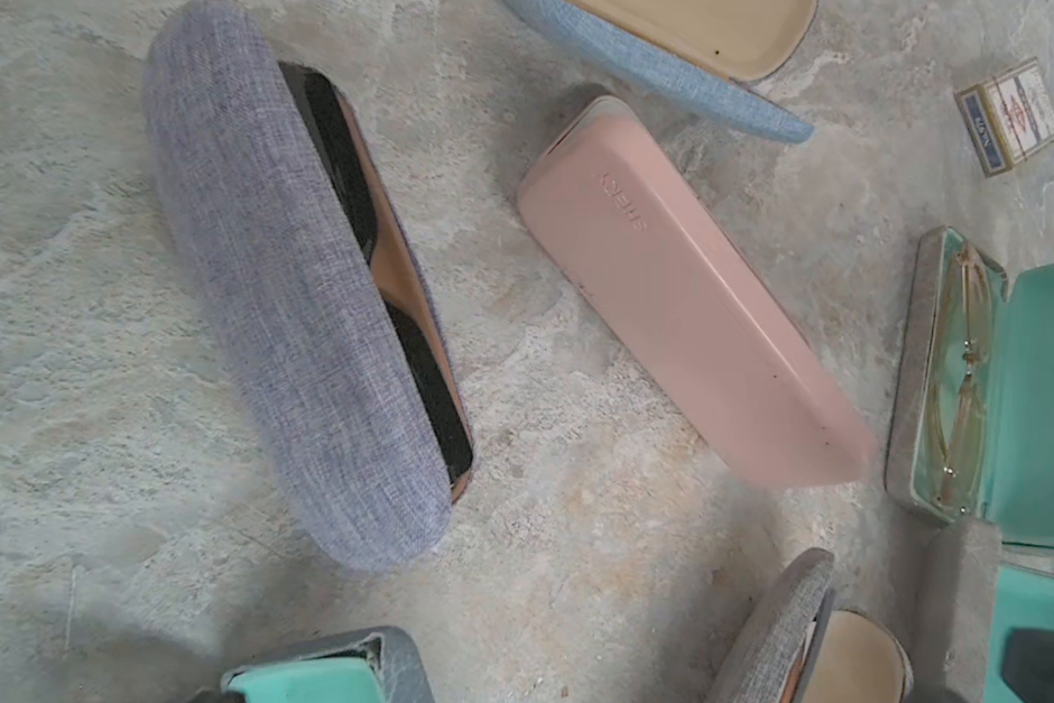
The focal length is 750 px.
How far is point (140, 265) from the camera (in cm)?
24.3
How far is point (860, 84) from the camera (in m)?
0.447
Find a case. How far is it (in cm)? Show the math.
Location: (612, 211)
Edge pixels: (557, 140), (822, 484)
Size in the image = √((822 − 557)² + (484 − 140)²) = 434 px
Physical size ≈ 17.3 cm
Distance from the camera = focal length × physical size / size in the image = 750 × 17.3 / 434 = 29.9 cm
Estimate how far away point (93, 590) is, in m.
0.220
